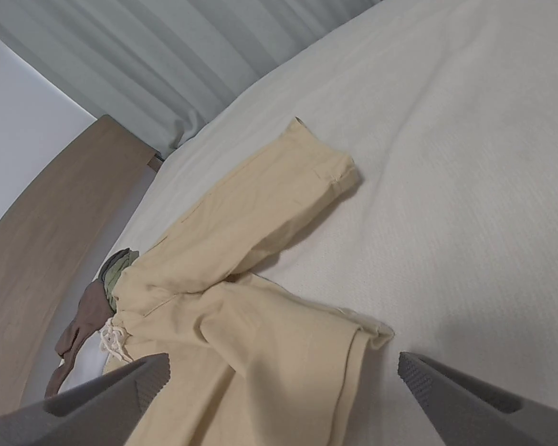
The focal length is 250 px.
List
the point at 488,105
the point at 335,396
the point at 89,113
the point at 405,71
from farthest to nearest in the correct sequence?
the point at 89,113 → the point at 405,71 → the point at 488,105 → the point at 335,396

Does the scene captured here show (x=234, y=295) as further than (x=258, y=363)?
Yes

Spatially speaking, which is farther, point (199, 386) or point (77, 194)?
point (77, 194)

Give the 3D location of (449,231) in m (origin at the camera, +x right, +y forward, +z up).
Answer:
(0.098, 0.125, -0.004)

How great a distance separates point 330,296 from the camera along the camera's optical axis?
0.508 feet

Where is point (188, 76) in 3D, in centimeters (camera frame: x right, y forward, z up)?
(-44.3, 107.8, 72.0)

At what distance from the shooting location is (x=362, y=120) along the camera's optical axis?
266mm

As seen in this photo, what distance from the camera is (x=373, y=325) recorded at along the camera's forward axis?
0.121 metres

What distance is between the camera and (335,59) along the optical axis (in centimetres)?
50.6

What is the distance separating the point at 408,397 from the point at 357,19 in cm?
103.1

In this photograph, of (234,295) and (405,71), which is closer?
(234,295)

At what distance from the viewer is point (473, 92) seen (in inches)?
6.77

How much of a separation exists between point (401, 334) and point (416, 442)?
5.4cm

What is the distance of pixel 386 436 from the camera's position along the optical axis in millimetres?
87

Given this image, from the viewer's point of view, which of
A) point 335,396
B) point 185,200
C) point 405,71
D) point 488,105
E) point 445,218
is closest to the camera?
point 335,396

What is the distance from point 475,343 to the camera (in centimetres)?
8.6

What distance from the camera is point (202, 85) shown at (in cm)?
111.8

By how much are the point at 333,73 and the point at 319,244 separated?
41.0 cm

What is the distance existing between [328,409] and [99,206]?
1.297m

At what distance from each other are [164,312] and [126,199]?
3.712 ft

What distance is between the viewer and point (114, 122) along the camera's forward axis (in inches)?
47.96

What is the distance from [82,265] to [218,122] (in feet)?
2.776

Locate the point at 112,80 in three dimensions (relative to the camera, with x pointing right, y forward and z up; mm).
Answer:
(-864, 1042, 746)
